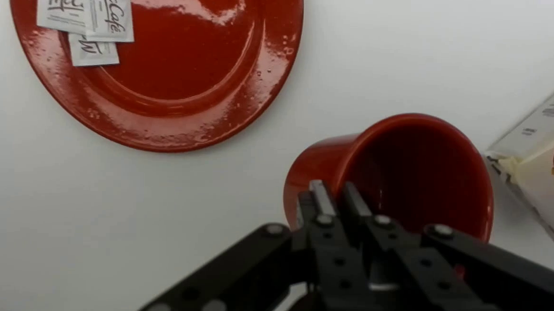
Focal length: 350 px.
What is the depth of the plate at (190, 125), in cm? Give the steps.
Real span ~ 24.4 cm
Opposite edges: (36, 74), (288, 74)
Apparent span = 288 - 36 = 252 px
Distance from the camera = focal length * real span / apparent span = 350 * 24.4 / 252 = 33.9 cm
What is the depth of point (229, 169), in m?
0.389
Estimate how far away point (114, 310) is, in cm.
45.5
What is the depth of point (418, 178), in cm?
22.4
